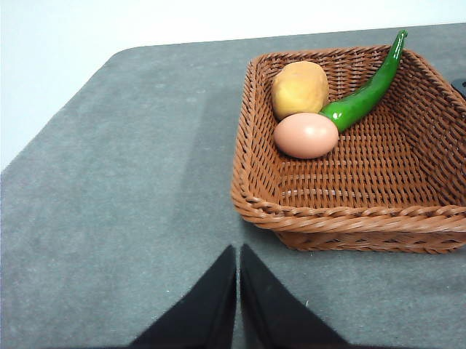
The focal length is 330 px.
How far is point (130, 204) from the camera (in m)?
0.31
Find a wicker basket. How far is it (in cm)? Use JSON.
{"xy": [387, 192], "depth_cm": 28.3}
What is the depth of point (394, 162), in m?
0.31
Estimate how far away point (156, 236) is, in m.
0.28
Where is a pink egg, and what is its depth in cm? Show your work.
Pixel: (304, 134)
Endpoints: (274, 135), (338, 135)
Apparent size = 338 - 274 = 64 px
Physical size ≈ 5.9 cm
Distance from the camera = focal length × physical size / apparent size = 330 × 5.9 / 64 = 30.4 cm
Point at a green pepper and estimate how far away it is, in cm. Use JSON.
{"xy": [345, 112], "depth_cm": 33.7}
